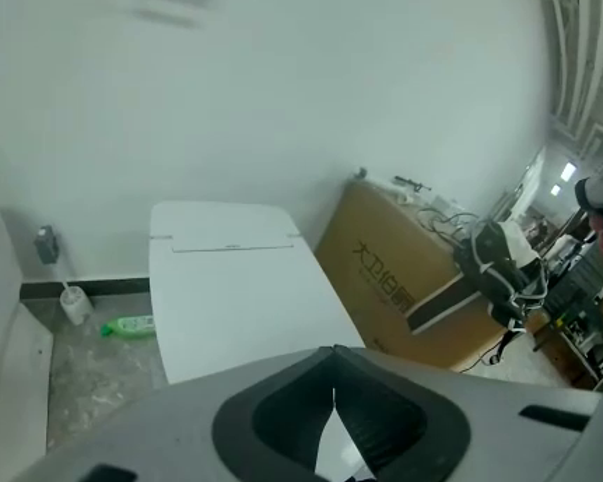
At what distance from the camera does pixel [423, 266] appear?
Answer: Pixel [423, 266] sits about 62.9cm away.
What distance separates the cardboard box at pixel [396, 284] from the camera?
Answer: The depth is 71.6cm.
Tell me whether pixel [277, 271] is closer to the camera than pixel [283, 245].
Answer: yep
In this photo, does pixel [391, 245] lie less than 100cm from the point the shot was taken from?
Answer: yep
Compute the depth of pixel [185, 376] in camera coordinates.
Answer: The camera is 26.7cm from pixel [185, 376].
